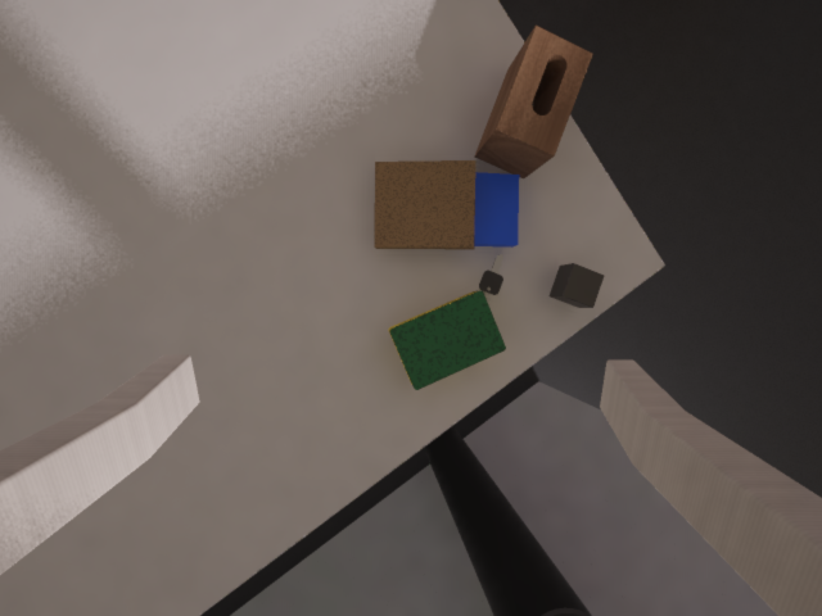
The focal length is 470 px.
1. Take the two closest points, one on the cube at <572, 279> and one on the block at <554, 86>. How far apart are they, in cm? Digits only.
9.0
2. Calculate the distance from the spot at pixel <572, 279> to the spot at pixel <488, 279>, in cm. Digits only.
7.6
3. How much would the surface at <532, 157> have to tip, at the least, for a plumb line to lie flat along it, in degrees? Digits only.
0
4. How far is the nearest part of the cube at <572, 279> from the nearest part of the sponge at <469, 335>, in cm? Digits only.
6.5
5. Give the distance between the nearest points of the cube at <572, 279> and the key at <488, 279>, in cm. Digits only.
4.9
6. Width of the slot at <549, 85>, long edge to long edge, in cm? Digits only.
1.6
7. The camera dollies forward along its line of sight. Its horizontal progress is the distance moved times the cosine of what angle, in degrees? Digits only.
84
